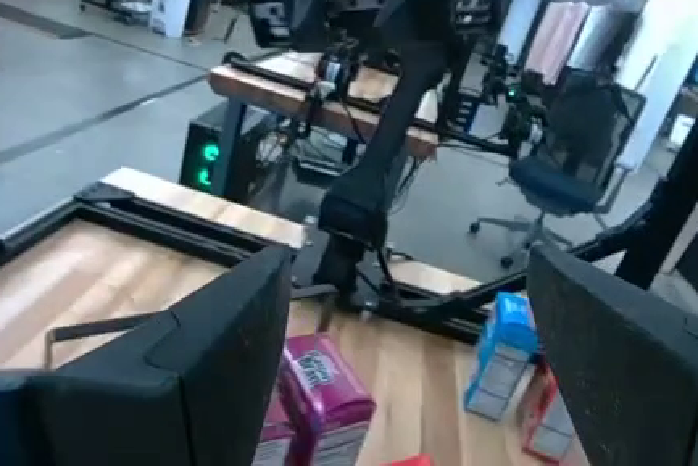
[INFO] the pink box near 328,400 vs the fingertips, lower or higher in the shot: Lower.
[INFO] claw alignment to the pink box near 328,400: 3.7 cm to the left, 18.7 cm down.
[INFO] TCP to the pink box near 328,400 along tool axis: 16.4 cm.
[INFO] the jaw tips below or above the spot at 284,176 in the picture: Below.
